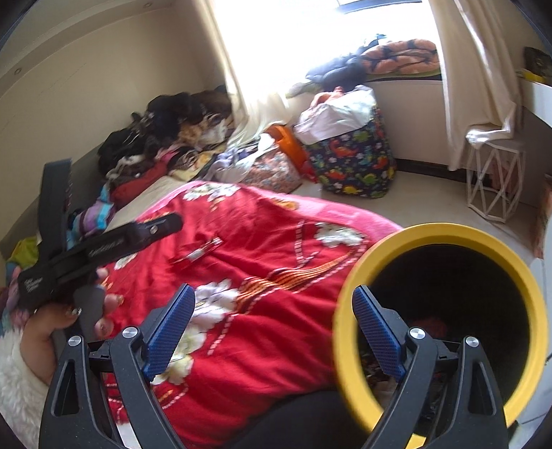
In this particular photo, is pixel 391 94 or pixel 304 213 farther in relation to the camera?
pixel 391 94

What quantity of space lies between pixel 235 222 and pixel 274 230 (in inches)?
3.64

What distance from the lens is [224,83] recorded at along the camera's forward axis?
6.212ft

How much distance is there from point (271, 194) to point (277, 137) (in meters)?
1.205

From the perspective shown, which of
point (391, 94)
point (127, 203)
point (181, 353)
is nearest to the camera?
point (181, 353)

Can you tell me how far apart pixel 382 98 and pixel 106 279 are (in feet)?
5.230

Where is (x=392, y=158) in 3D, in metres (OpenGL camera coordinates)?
(0.732, 0.413, -1.190)

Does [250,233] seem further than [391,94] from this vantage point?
No

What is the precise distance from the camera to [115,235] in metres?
0.120

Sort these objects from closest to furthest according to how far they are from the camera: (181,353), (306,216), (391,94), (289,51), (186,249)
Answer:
(181,353) → (306,216) → (186,249) → (391,94) → (289,51)

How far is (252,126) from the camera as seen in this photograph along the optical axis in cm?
163.9

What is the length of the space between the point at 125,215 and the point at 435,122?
1.901m

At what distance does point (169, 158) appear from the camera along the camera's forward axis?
1589 mm

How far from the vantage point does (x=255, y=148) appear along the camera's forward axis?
4.830 feet

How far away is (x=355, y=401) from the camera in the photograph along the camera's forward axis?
11.2 cm

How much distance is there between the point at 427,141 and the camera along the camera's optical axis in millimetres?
1051

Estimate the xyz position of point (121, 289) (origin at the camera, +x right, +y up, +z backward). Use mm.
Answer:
(-338, -139, -377)

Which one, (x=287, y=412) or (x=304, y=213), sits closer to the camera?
(x=287, y=412)

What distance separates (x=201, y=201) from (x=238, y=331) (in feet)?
1.544

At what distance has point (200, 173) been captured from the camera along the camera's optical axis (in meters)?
1.655

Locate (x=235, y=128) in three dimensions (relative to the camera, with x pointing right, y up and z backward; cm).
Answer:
(-34.0, 81.8, -172.2)

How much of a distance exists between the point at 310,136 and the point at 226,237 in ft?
2.920

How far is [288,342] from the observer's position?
0.222m
